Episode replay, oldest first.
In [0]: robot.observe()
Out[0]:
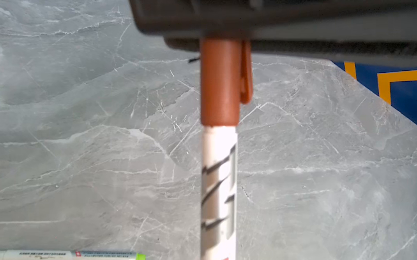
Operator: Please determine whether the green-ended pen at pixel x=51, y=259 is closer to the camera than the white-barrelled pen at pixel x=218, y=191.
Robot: No.
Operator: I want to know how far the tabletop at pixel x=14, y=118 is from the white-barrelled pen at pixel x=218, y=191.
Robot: Roughly 11 inches.
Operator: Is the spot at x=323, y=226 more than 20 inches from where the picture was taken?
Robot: No.
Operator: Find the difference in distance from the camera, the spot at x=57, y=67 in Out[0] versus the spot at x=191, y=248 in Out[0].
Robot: Roughly 3 inches.
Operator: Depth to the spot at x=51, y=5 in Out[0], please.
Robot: Roughly 15 inches.
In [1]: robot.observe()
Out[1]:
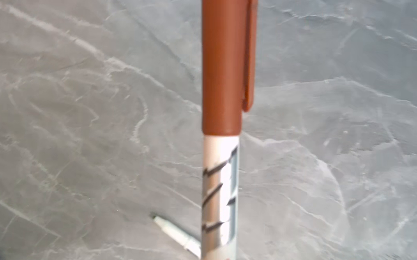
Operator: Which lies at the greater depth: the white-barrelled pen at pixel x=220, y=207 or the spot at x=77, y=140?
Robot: The spot at x=77, y=140.
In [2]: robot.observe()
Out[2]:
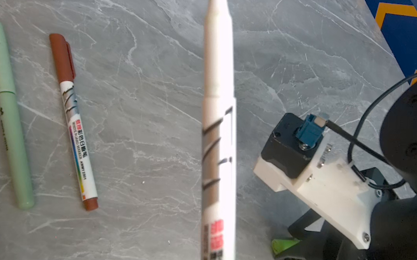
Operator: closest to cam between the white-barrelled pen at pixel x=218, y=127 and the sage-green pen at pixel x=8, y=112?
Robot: The white-barrelled pen.
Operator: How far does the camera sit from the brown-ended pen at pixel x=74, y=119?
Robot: Roughly 8 inches.
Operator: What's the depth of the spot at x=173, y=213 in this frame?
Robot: Roughly 9 inches.
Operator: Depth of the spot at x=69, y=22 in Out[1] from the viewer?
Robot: Roughly 9 inches.
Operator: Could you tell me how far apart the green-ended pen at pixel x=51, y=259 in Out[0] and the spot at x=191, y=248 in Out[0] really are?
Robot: Roughly 4 inches.
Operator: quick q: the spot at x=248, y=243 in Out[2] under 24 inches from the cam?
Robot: Yes.
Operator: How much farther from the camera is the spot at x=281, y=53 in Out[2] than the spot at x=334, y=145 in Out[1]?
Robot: 4 inches.
